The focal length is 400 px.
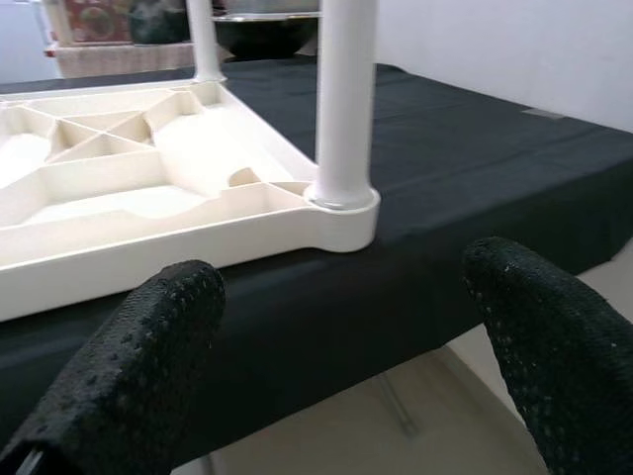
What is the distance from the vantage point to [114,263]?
0.22m

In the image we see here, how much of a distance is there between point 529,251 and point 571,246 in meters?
0.36

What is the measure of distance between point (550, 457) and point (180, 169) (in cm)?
34.4

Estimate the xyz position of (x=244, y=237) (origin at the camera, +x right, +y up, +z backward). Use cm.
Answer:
(-4.7, -0.2, -25.3)

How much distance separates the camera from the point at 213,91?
1.976 feet

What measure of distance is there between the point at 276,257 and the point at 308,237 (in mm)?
26

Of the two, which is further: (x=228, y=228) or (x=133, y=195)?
(x=133, y=195)

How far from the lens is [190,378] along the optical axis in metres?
0.08

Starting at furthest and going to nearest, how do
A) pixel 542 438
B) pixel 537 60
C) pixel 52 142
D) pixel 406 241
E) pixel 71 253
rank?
pixel 537 60
pixel 52 142
pixel 406 241
pixel 71 253
pixel 542 438

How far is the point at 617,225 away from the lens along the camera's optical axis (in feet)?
1.41

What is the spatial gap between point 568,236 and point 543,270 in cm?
35.9

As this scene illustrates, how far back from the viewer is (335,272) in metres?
0.27

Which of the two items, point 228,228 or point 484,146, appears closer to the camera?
point 228,228

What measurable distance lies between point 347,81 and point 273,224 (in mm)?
97

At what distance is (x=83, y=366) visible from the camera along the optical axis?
60 millimetres

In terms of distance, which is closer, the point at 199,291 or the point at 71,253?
the point at 199,291

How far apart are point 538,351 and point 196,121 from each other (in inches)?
20.33

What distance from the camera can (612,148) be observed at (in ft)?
1.55

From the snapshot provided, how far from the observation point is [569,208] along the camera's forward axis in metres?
0.37

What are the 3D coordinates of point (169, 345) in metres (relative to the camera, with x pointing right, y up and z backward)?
(-0.026, -0.019, -0.070)

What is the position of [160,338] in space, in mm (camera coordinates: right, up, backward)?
(-27, -17, -68)

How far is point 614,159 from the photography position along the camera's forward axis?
0.44m

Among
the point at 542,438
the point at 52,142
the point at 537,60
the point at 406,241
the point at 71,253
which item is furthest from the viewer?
the point at 537,60
